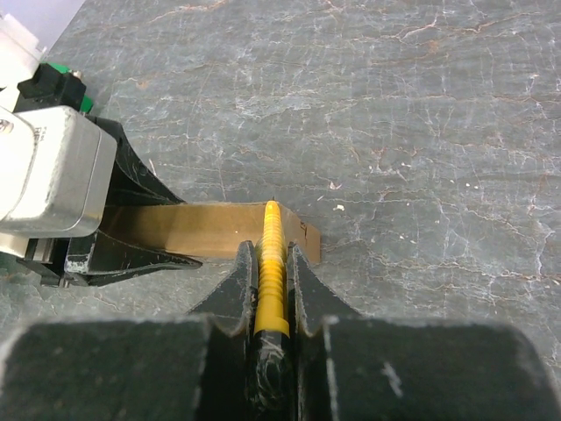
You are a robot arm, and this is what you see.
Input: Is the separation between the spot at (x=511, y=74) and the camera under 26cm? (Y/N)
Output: N
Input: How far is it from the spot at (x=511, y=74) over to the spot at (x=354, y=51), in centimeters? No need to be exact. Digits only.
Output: 17
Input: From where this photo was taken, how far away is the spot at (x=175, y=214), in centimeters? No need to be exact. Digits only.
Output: 23
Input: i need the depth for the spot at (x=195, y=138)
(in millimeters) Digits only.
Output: 428
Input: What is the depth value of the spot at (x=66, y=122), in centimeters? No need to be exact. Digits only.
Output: 11
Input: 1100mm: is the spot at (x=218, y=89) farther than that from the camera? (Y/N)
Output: N
